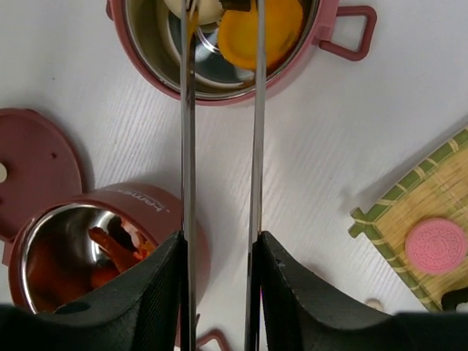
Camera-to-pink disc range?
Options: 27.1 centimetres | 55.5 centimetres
27.1 centimetres
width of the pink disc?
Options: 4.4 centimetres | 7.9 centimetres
4.4 centimetres
